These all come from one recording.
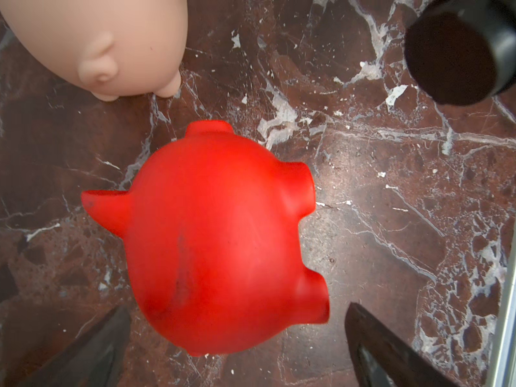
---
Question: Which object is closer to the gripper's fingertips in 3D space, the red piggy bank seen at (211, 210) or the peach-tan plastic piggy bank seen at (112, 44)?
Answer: The red piggy bank.

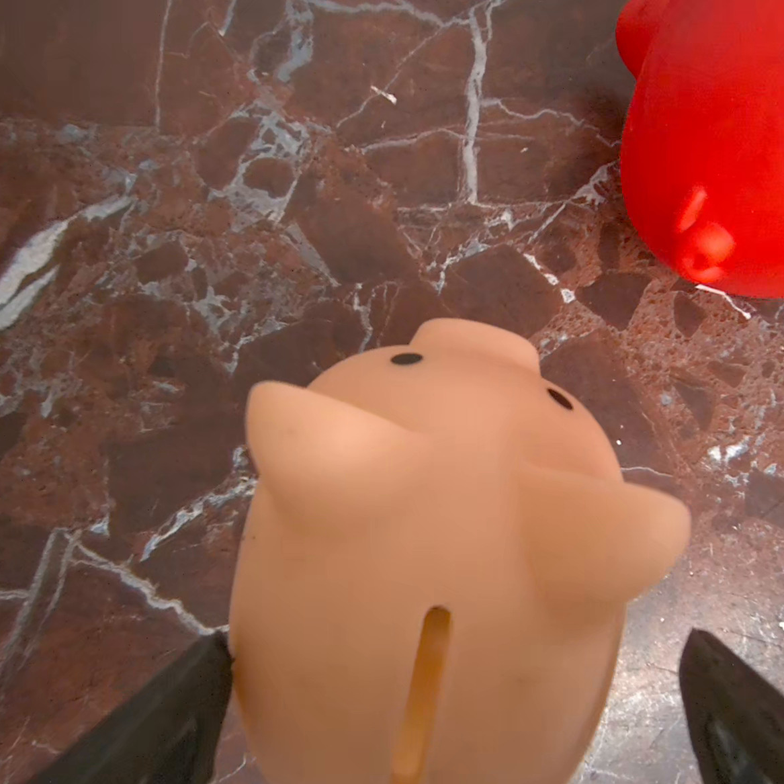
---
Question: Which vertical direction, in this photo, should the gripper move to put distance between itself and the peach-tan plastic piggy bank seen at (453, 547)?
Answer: Down.

